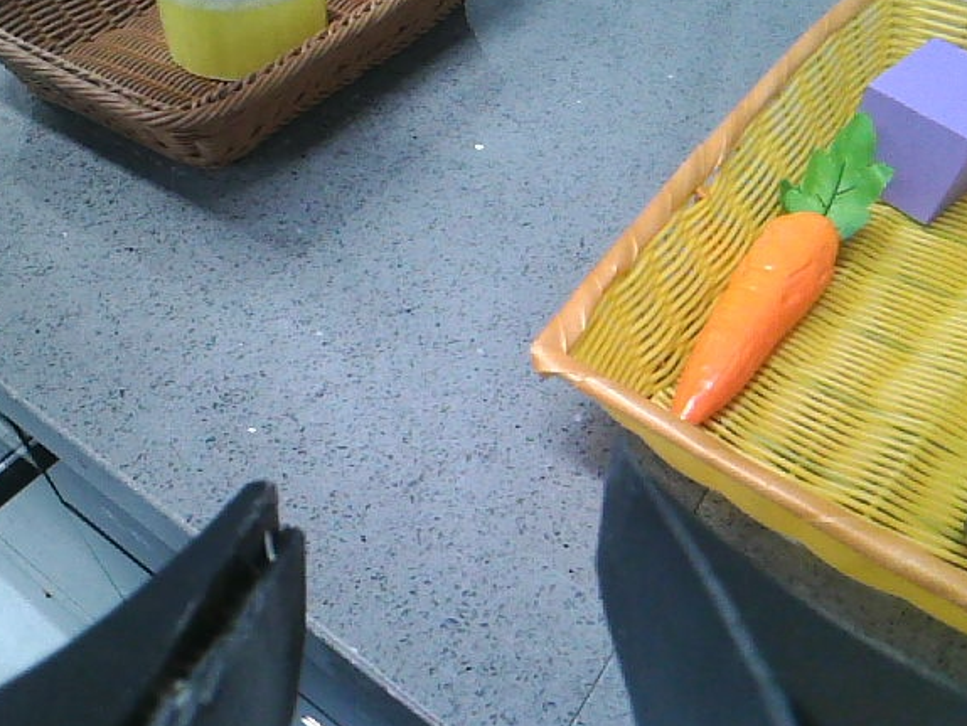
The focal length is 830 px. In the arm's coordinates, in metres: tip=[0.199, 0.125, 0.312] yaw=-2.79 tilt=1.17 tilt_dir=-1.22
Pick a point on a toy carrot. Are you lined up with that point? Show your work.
Toy carrot: pixel (784, 273)
Spot straight below the gripper: below the image
Error right in the image: about 0.153 m
Error up in the image: about 0.223 m
Image right, in the arm's axes = (cos(yaw), sin(yaw)) = (cos(-2.79), sin(-2.79)) = (-0.939, -0.344)
Image up, in the arm's axes = (-sin(yaw), cos(yaw)) = (0.344, -0.939)
Move = error right * image right + error up * image up = 0.153 * (-0.939, -0.344) + 0.223 * (0.344, -0.939) = (-0.067, -0.262) m
Goal = tip + move = (0.199, 0.125) + (-0.067, -0.262) = (0.132, -0.137) m
Length of the move = sqrt((-0.067)^2 + (-0.262)^2) = 0.270 m
Lined up (within 0.02 m)? 0.270 >= 0.02, so no
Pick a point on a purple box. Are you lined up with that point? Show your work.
Purple box: pixel (918, 101)
Spot straight below the gripper: below the image
Error right in the image: about 0.235 m
Error up in the image: about 0.307 m
Image right, in the arm's axes = (cos(yaw), sin(yaw)) = (cos(-2.79), sin(-2.79)) = (-0.939, -0.344)
Image up, in the arm's axes = (-sin(yaw), cos(yaw)) = (0.344, -0.939)
Move = error right * image right + error up * image up = 0.235 * (-0.939, -0.344) + 0.307 * (0.344, -0.939) = (-0.115, -0.369) m
Goal = tip + move = (0.199, 0.125) + (-0.115, -0.369) = (0.084, -0.244) m
Length of the move = sqrt((-0.115)^2 + (-0.369)^2) = 0.387 m
Lined up (within 0.02 m)? 0.387 >= 0.02, so no
